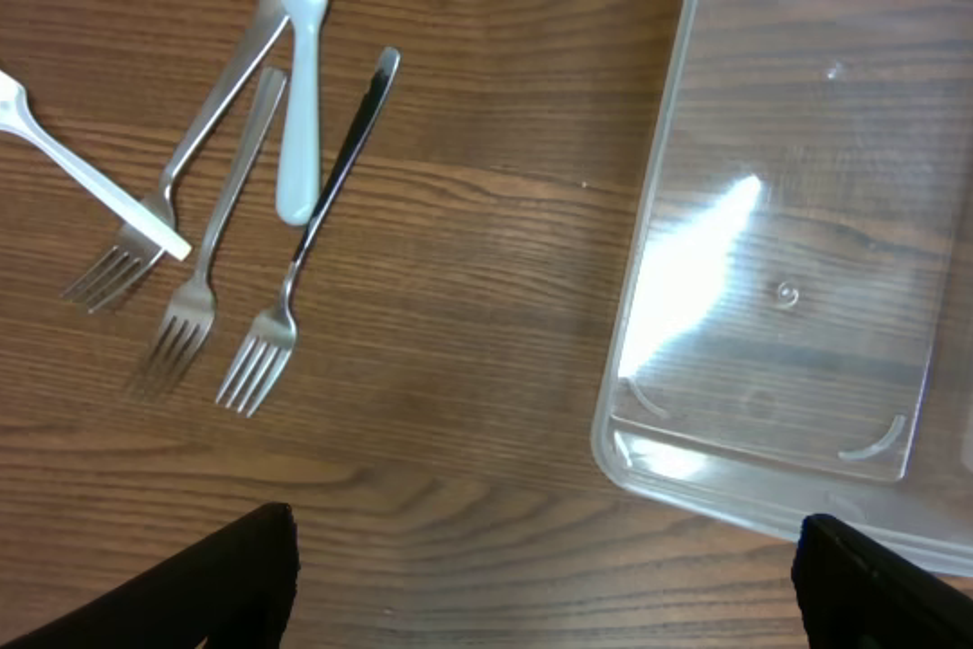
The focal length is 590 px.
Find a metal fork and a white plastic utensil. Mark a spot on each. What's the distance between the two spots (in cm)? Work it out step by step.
Metal fork: pixel (190, 316), depth: about 30.1 cm
White plastic utensil: pixel (298, 182), depth: about 30.0 cm
Difference in the image plane: about 8.9 cm
Depth difference = 30.1 - 30.0 = 0.1 cm
Total distance = sqrt(difference in the image plane^2 + depth difference^2) = sqrt(8.9^2 + 0.1^2) = 8.9 cm
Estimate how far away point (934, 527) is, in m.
0.296
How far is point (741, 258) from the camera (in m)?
0.302
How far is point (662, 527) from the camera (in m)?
0.298
